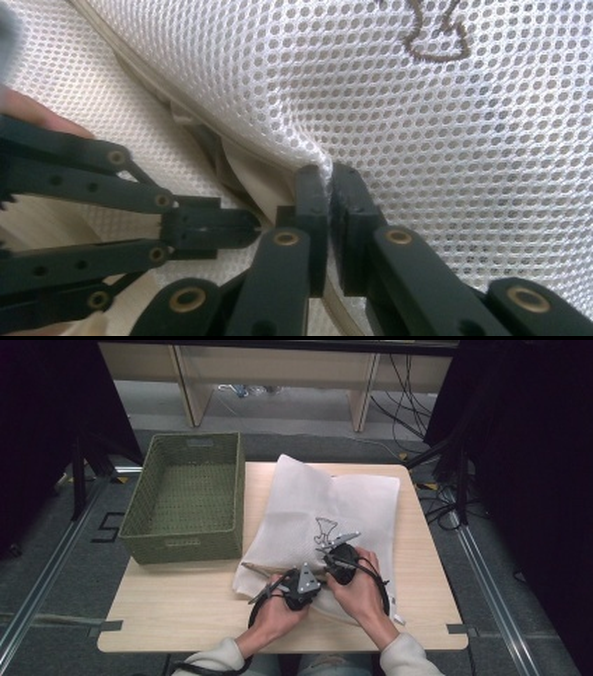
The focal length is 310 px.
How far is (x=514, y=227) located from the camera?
0.088 m

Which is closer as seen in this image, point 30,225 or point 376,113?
point 376,113

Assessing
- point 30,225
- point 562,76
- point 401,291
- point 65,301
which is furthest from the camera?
point 30,225

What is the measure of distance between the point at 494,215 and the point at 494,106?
0.102ft

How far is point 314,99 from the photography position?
0.304ft

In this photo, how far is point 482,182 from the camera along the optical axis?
8.7cm

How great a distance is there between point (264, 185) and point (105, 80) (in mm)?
123

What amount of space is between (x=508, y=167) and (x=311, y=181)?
2.14 inches

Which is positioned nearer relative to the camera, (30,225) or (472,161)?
(472,161)

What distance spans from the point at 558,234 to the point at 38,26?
0.889 ft

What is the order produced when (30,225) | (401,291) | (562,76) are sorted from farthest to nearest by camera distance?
(30,225) > (562,76) > (401,291)

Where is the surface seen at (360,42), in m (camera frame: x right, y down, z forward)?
(0.018, -0.035, 0.084)

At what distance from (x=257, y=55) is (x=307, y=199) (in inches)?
1.71

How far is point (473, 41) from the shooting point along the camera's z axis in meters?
0.081

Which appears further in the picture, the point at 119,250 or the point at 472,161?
the point at 119,250

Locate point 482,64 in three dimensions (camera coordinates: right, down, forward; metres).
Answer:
(0.050, -0.028, 0.081)

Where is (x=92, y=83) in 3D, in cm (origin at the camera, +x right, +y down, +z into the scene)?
(-11.4, -4.8, 17.0)

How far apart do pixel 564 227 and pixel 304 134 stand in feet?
0.262

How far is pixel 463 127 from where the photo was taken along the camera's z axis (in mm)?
83

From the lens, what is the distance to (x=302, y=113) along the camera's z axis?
94 mm

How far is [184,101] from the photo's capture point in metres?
0.107

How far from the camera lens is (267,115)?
0.301 ft

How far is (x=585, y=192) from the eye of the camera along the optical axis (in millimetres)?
83
